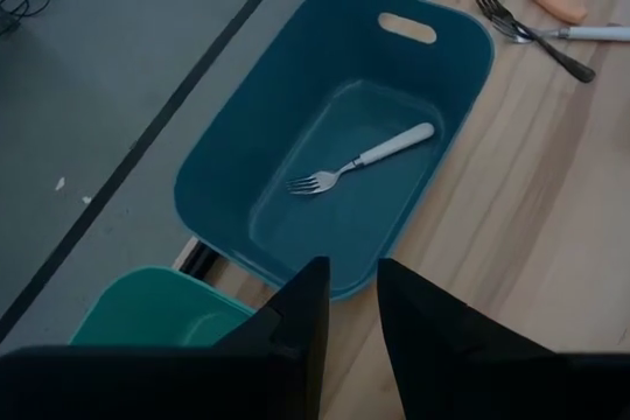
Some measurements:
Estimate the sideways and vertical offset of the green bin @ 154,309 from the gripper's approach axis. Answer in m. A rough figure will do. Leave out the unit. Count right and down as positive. [-0.16, 0.14]
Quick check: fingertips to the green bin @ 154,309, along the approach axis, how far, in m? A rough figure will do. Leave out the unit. 0.18
